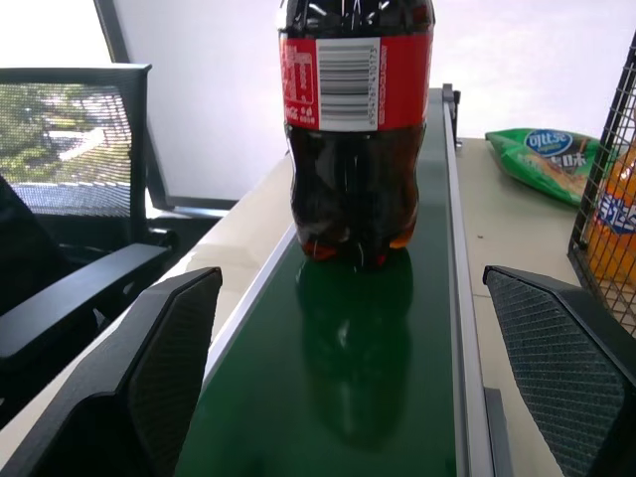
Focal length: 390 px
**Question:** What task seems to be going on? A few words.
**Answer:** Picking up a bottle from a conveyor

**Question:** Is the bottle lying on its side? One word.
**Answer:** No

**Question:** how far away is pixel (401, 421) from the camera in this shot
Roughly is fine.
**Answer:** about 0.11 m

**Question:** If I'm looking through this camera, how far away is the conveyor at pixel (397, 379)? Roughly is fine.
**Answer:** about 0.13 m

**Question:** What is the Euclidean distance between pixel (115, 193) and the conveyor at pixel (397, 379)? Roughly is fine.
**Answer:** about 0.69 m

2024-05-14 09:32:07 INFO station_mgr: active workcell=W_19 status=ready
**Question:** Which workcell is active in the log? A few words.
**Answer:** Workcell W_19

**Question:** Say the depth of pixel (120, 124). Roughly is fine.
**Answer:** about 0.65 m

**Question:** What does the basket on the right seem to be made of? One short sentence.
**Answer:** It seems to be made of black metal wire mesh.

